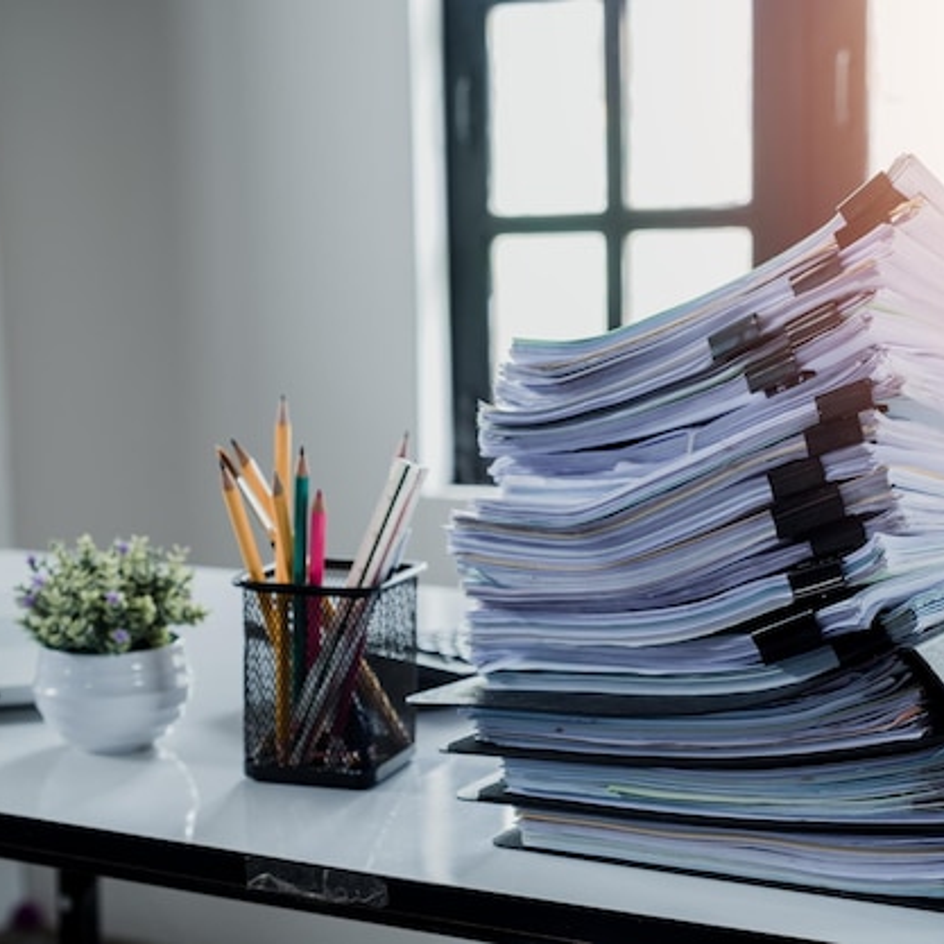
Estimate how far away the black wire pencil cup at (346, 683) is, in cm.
94.8
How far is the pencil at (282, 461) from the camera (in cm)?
99.9
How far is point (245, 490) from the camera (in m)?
1.024
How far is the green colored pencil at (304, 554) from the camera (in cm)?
95.3
